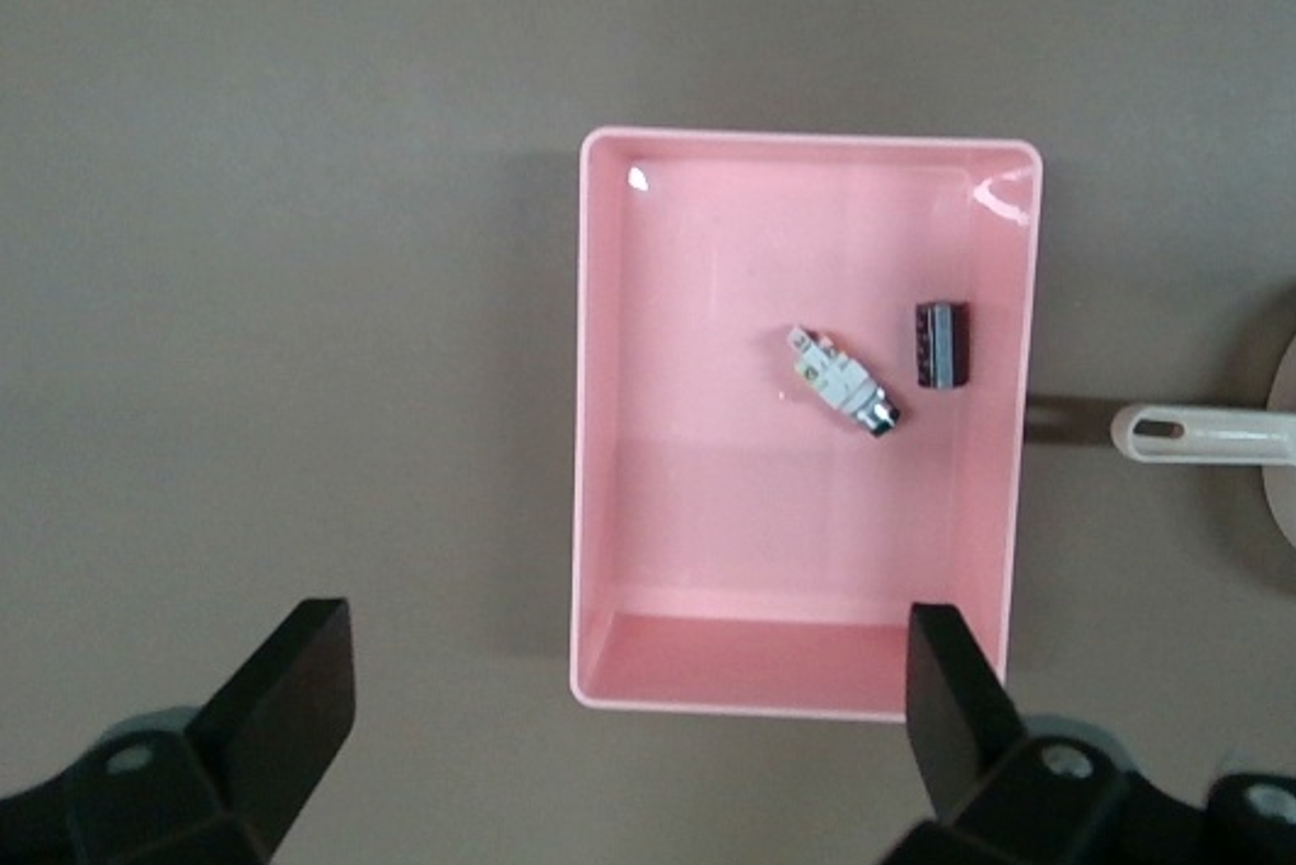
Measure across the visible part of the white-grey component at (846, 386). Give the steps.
Actual size ≈ 8.3 cm
Opposite edges: (787, 338), (893, 423)
Size in the image = √((893 − 787)² + (423 − 338)²) = 136 px
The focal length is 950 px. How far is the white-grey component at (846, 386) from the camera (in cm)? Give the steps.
Depth = focal length × actual size ÷ size in the image = 950 × 8.3 ÷ 136 = 58.0 cm
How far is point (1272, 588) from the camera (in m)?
0.62
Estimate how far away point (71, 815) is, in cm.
9.7
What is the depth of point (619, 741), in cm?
63.8
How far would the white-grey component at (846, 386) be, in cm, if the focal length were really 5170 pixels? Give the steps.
Depth = focal length × actual size ÷ size in the image = 5170 × 8.3 ÷ 136 = 315.5 cm
